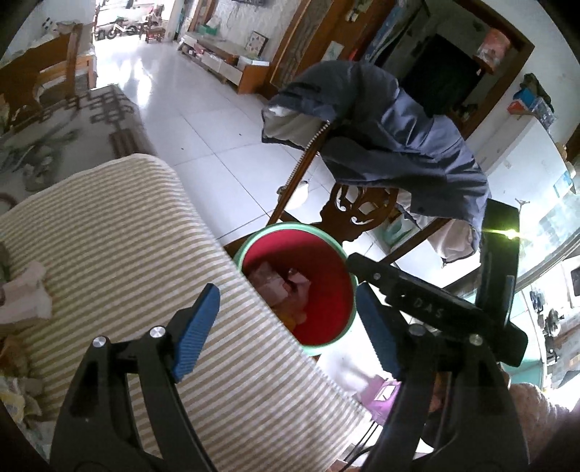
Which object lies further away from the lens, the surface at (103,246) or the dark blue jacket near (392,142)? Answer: the dark blue jacket near (392,142)
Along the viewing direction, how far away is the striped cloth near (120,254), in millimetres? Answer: 202 millimetres
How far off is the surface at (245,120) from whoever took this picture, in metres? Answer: 1.818 metres
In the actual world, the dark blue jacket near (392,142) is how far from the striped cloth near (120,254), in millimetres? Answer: 493 millimetres
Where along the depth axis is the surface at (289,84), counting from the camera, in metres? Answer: 0.488 metres
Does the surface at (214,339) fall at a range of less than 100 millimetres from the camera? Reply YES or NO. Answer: NO
